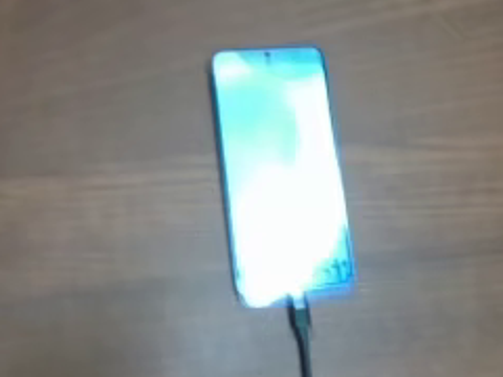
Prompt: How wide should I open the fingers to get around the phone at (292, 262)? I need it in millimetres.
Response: 76 millimetres

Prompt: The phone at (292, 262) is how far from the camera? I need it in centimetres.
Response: 43.0 centimetres

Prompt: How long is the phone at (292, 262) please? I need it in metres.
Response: 0.162 metres

